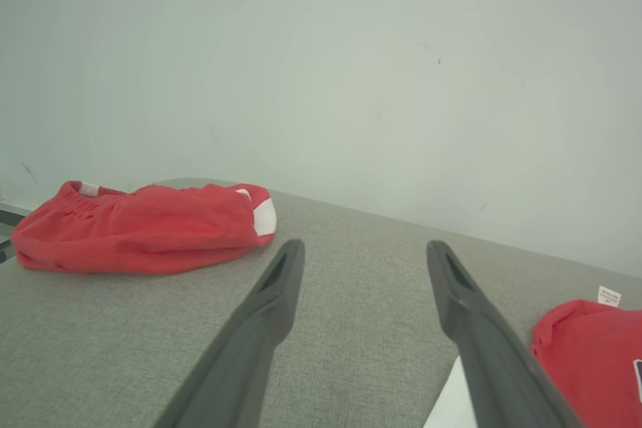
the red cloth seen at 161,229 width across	7.4 cm
